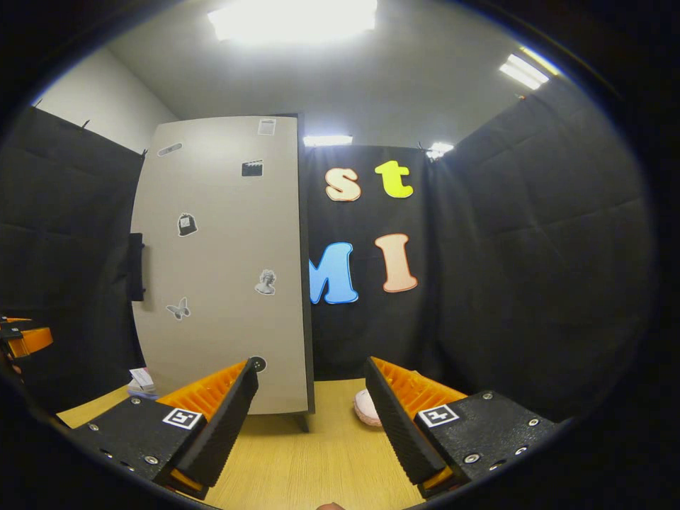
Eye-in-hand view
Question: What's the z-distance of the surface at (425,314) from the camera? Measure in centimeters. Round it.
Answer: Approx. 91 cm

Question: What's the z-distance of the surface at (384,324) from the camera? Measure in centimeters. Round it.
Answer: Approx. 90 cm

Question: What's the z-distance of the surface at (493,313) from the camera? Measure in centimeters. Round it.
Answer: Approx. 66 cm

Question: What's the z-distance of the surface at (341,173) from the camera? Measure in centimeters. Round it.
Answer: Approx. 107 cm

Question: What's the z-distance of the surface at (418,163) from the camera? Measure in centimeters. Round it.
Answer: Approx. 112 cm

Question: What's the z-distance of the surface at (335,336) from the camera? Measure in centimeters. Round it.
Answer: Approx. 88 cm

